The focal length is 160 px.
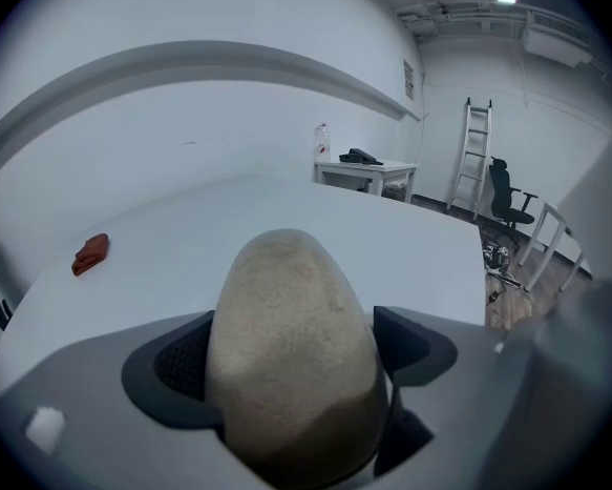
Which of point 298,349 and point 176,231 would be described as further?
point 176,231

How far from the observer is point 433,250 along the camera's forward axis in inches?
6.75

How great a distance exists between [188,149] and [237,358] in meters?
0.953

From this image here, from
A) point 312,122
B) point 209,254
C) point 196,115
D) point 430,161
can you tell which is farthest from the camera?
point 430,161

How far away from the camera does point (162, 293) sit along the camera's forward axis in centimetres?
13.6

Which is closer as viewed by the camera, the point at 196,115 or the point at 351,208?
the point at 351,208

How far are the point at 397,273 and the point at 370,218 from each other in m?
0.140

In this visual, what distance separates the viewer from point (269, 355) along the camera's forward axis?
0.205 feet

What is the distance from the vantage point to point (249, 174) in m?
0.875

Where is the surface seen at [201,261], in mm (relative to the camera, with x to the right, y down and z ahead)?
(-137, 22, 185)

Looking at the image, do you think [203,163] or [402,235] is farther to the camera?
[203,163]

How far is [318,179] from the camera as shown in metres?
1.210

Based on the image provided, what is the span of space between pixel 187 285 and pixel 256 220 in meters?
0.165

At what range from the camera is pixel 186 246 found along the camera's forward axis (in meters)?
0.217

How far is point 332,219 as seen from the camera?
0.867 ft

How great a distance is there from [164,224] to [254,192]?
0.262 meters

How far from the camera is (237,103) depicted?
0.645m

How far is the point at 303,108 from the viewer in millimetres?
880

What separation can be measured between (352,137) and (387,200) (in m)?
1.292

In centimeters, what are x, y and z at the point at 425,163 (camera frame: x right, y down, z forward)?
(202.4, -135.2, 210.5)

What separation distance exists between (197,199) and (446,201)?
3.240 meters

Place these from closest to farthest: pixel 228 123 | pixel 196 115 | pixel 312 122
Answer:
pixel 196 115, pixel 228 123, pixel 312 122

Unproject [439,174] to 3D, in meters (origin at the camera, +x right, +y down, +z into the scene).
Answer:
(2.207, -1.147, 2.016)
